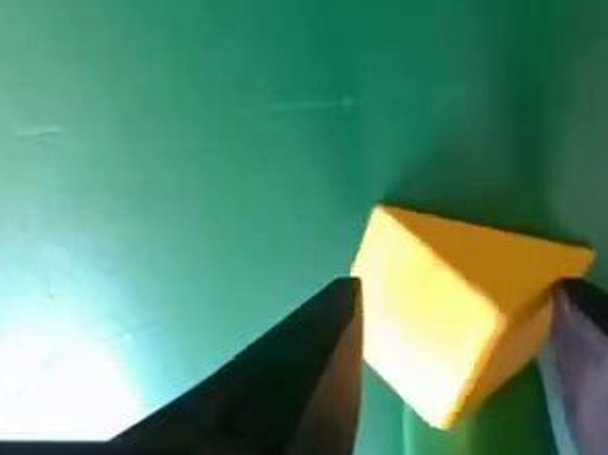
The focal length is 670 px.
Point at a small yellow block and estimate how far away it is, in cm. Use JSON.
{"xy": [452, 320], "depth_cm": 10.1}
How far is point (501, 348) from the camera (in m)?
0.101
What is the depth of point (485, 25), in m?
0.092
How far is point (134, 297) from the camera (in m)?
0.122
